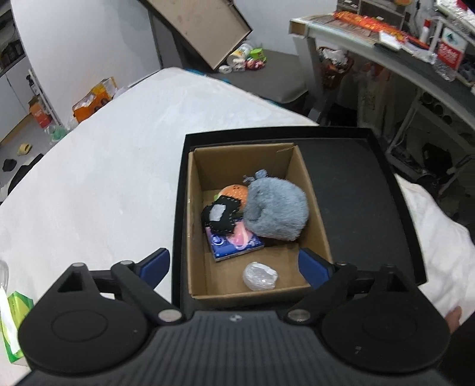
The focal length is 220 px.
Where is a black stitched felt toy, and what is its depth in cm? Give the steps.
Pixel: (218, 216)
Endpoints: (214, 233), (226, 196)
Size in pixels = sqrt((226 - 214)^2 + (233 - 196)^2) = 39 px
Physical size: about 5.3 cm
Depth = focal length * physical size / size in pixels = 220 * 5.3 / 39 = 29.9 cm
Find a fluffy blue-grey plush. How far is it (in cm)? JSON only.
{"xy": [276, 209], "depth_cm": 24.7}
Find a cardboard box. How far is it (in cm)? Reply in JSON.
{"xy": [216, 283], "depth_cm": 28.4}
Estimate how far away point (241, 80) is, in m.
0.648
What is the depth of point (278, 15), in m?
0.685
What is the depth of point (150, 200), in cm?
37.3
